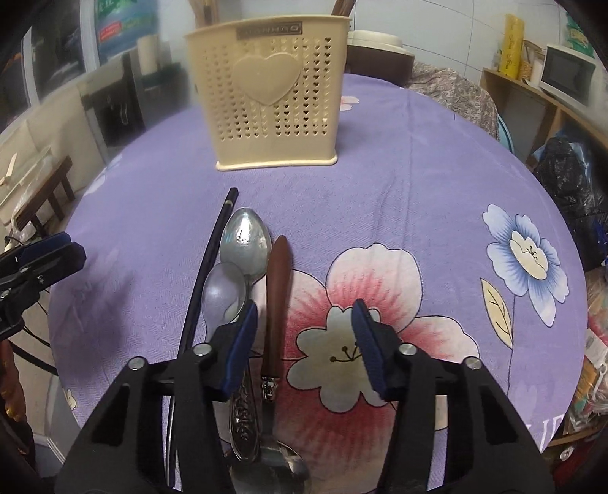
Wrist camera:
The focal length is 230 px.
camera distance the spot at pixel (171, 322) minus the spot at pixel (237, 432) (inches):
1.6
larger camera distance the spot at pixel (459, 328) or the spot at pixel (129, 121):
spot at pixel (129, 121)
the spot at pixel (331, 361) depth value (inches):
4.6
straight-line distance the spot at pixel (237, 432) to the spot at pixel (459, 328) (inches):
5.8
